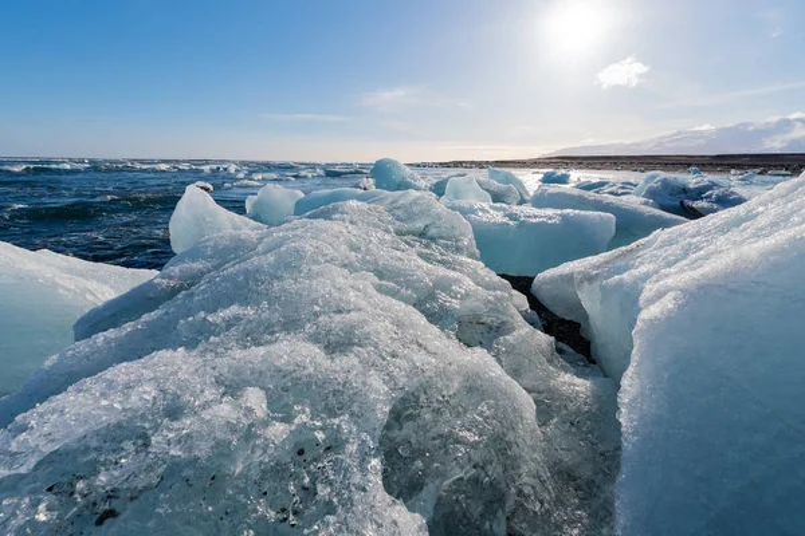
**Question:** What's the difference between how far point (97, 349) is and how far point (769, 307) is from the camera? Use cm.
**Answer:** 38 centimeters.

**Question:** Relative to the camera, is the ice chunk @ (534, 236) nearer than point (804, 375)?
**Answer:** No.

**Question:** camera to point (79, 429) distance pls
Use cm.
**Answer:** 149 centimeters.

**Question:** How far from point (769, 307) is the ice chunk @ (534, 236)? Use cm.
**Answer:** 261 centimeters.

